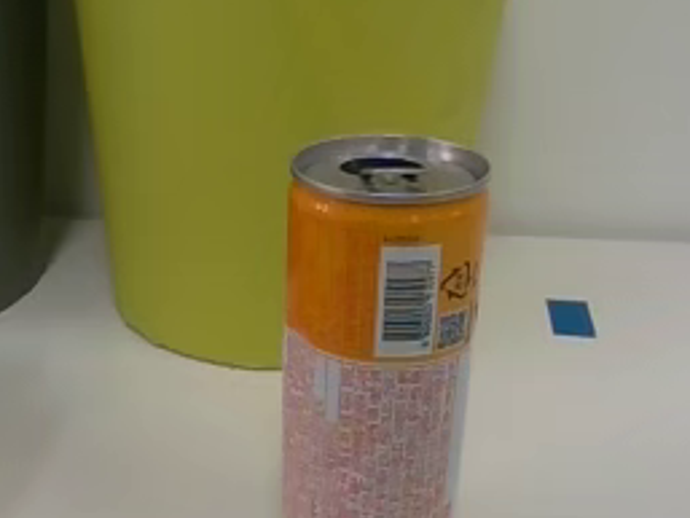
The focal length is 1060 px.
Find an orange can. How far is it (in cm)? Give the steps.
Pixel: (382, 374)
Endpoints: (282, 373), (465, 379)
Span in the image = sqrt((465 - 282)^2 + (379 - 373)^2) = 183 px
Real span ≈ 4.9 cm
Distance from the camera = focal length * real span / span in the image = 1060 * 4.9 / 183 = 28.4 cm
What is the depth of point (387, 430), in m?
0.279
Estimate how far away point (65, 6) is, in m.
0.531
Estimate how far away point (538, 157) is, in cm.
57.3
